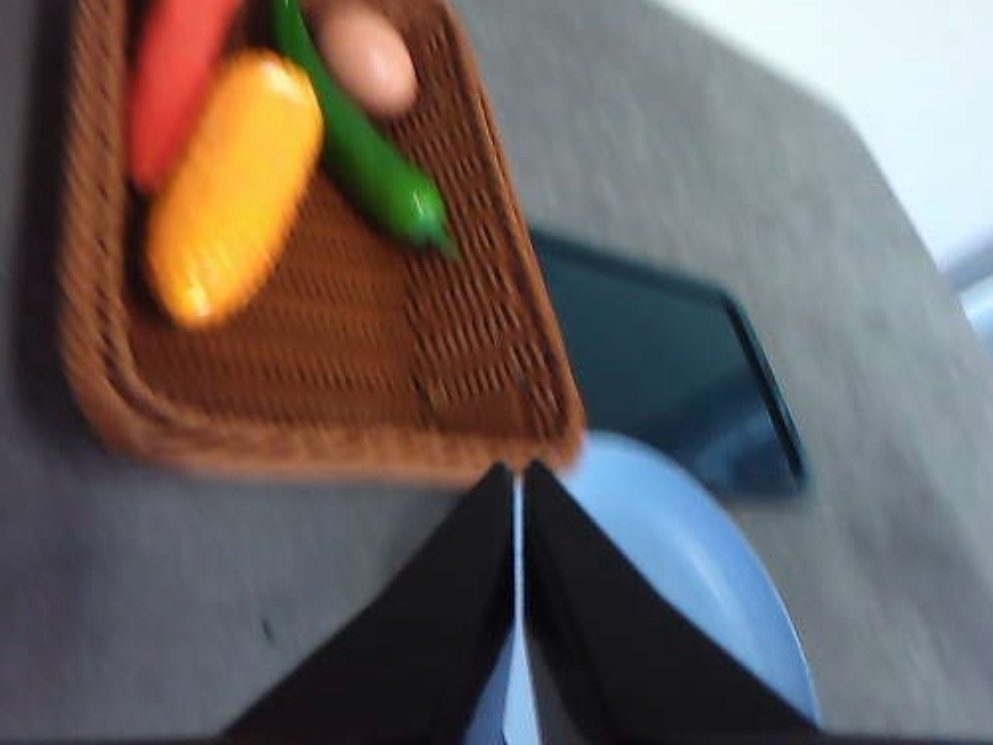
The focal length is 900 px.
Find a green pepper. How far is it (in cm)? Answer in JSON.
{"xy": [358, 148], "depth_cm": 41.7}
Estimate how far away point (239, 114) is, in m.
0.35
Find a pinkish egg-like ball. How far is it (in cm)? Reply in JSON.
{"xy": [370, 58], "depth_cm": 44.8}
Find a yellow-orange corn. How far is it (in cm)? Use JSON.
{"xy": [233, 189], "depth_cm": 32.2}
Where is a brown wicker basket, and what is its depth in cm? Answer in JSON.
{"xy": [465, 388], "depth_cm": 38.4}
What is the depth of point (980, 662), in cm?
61.7
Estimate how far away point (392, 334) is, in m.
0.40
